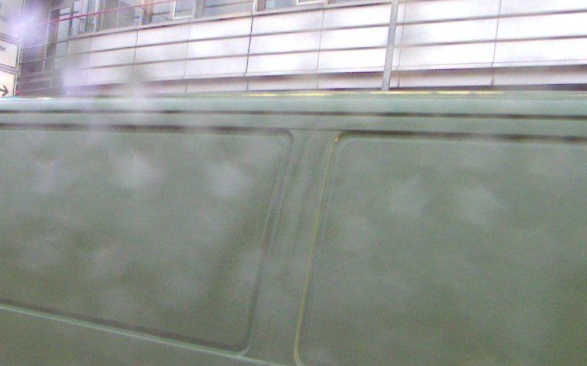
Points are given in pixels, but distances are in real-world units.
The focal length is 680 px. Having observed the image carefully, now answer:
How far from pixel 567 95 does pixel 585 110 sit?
4.4 inches

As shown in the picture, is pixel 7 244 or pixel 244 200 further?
pixel 7 244

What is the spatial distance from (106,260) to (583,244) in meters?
1.09

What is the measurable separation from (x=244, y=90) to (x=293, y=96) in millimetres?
136

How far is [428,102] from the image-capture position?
1.54 metres

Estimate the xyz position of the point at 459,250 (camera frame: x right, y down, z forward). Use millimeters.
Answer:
(321, 130, 1378)

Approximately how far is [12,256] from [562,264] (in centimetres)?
137

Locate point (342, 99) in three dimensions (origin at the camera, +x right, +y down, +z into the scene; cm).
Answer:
(11, -18, 162)

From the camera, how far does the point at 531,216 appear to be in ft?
4.75

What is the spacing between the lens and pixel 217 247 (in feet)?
4.77

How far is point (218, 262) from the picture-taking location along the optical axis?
1.44m

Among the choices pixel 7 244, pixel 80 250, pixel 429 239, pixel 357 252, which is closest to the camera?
pixel 357 252

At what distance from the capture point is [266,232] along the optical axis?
141 cm

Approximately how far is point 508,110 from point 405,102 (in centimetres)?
23

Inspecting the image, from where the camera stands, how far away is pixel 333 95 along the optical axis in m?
1.71

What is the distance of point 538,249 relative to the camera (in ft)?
4.08

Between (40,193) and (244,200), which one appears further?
(40,193)

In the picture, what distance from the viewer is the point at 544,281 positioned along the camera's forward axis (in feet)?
4.01

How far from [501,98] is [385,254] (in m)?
0.42

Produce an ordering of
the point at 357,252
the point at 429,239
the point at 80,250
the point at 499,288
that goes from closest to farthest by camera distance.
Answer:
the point at 499,288
the point at 357,252
the point at 429,239
the point at 80,250

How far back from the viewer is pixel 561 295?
1.21 meters

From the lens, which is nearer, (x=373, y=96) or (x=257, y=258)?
(x=257, y=258)

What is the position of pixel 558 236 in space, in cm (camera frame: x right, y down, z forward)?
(45, 9, 124)
